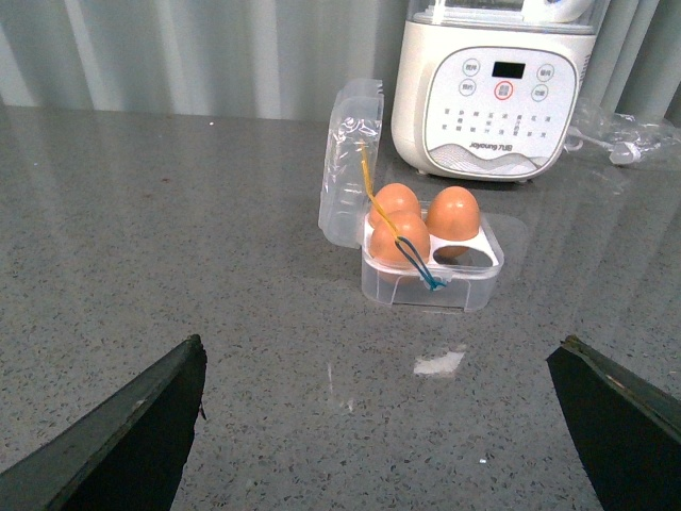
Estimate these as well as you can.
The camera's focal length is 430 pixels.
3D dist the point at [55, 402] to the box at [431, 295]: 9.2 in
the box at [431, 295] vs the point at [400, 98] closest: The box at [431, 295]
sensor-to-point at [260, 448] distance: 8.2 in
